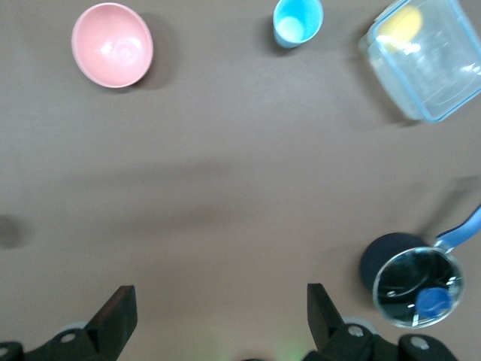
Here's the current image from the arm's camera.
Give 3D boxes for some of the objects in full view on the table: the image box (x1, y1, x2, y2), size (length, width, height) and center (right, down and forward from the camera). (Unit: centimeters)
1. pink bowl: [71, 3, 153, 88], [13.4, 12.7, 5.3], [-22.1, -23.6, 51.8] cm

